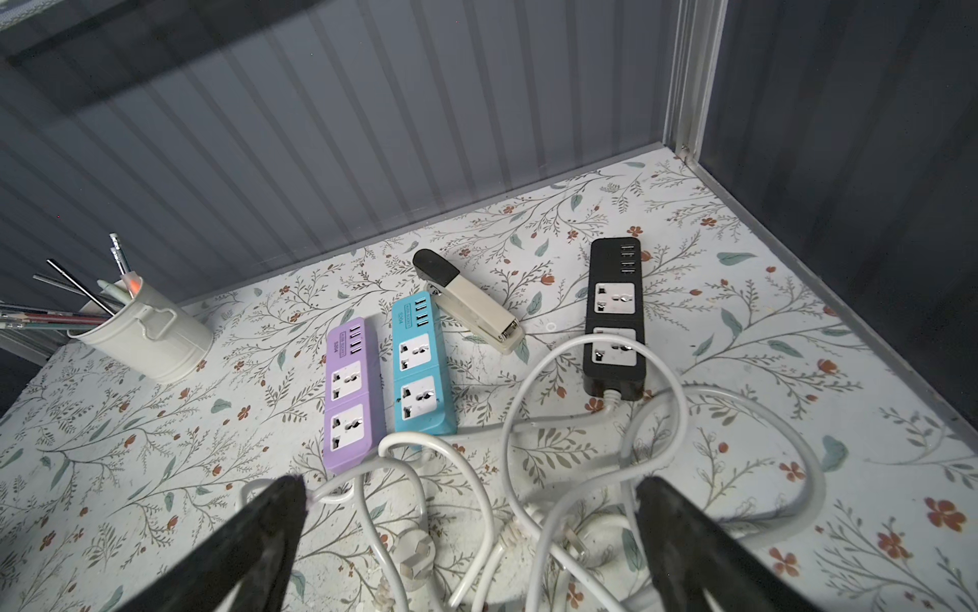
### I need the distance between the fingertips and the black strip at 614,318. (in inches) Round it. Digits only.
10

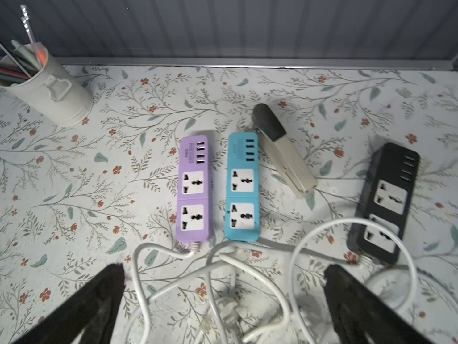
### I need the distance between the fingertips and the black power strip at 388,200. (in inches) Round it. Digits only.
11

